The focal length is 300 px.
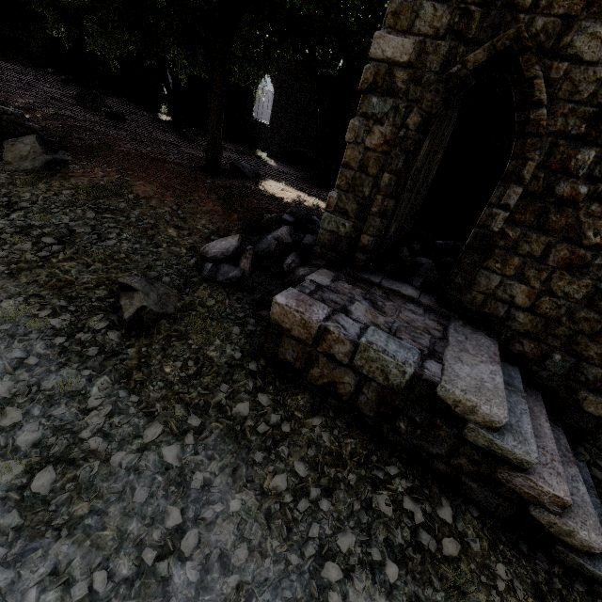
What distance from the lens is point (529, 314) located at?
17.0 ft

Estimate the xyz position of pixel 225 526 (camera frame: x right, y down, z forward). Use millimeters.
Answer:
(-865, 2573, 3438)

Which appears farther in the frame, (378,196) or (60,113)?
(60,113)

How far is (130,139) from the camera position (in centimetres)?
1122

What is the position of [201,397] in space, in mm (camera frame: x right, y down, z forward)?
(-1484, 1441, 4500)

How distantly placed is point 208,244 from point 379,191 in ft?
12.8

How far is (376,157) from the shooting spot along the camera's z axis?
5461mm

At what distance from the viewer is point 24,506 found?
319cm

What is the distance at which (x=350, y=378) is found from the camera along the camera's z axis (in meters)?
4.52

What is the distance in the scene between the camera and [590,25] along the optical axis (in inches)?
150

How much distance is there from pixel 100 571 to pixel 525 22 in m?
8.20

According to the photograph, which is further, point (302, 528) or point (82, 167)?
point (82, 167)

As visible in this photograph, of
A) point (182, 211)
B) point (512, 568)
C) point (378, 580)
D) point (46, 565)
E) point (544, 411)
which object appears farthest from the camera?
point (182, 211)

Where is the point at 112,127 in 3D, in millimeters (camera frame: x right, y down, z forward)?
(-7582, -6977, 12102)

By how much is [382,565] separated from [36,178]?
1064 centimetres

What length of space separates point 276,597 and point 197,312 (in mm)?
4195

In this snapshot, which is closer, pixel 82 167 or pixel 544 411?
pixel 544 411

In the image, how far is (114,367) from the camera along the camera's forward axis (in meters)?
4.54

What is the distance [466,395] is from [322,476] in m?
2.16

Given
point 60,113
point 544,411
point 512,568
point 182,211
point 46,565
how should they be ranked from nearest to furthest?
point 46,565 < point 512,568 < point 544,411 < point 182,211 < point 60,113

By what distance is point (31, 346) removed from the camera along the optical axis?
449 cm

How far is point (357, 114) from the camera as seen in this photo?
5.38m

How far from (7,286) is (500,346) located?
8821mm
